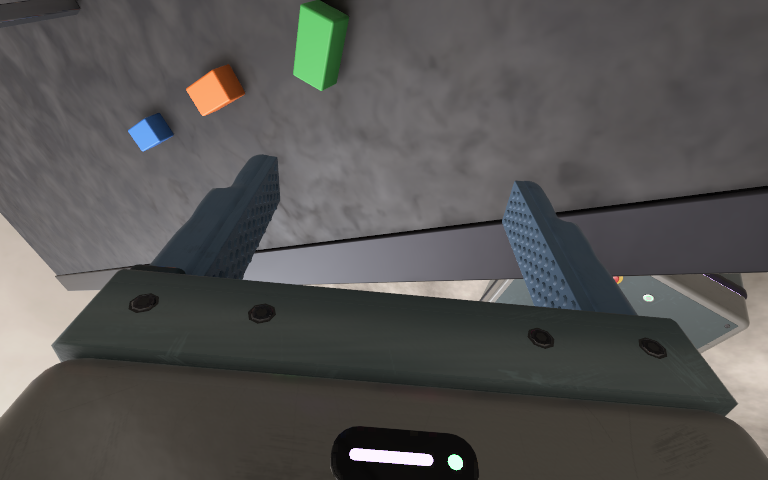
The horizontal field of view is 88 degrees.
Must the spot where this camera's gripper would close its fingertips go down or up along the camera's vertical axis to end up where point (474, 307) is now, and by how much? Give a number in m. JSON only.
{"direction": "down", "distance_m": 0.033}

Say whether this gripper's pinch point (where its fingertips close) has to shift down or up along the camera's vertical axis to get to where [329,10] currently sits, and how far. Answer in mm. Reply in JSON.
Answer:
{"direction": "up", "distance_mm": 147}

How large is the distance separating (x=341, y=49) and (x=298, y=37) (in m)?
0.03

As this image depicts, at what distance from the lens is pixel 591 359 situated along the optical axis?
0.07 m

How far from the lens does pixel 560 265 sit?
0.374ft

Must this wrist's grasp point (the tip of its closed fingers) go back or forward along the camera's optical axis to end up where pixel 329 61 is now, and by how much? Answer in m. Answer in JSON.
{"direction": "forward", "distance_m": 0.143}

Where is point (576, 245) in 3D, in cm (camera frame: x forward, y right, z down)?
(12.2, 5.9, 0.2)

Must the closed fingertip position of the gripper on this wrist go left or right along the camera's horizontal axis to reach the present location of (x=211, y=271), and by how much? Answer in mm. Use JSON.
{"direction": "left", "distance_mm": 48}

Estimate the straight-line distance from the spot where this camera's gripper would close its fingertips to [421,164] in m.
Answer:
0.18

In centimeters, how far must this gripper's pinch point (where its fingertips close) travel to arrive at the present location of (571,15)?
16.4

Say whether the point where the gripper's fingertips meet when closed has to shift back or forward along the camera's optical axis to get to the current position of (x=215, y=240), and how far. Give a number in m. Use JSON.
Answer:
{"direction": "back", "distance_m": 0.054}

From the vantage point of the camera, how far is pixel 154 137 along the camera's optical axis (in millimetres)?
481

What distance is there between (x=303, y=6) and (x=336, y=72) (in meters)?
0.05

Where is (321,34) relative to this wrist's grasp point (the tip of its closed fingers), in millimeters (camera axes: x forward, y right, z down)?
(129, -50, -129)

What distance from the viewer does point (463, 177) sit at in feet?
1.07

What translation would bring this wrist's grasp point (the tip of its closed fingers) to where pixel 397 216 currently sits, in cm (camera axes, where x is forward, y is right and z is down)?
(22.4, 0.9, -0.2)

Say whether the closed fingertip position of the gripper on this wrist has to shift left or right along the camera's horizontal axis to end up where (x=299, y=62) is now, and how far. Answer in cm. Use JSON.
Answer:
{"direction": "left", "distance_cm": 7.1}

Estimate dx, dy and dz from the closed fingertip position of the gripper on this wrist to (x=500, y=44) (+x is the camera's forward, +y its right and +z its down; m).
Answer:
(0.094, 0.070, -0.105)

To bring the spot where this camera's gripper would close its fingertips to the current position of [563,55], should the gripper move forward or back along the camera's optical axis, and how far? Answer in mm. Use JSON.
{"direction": "forward", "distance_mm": 80}

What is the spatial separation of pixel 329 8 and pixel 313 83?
0.178 feet
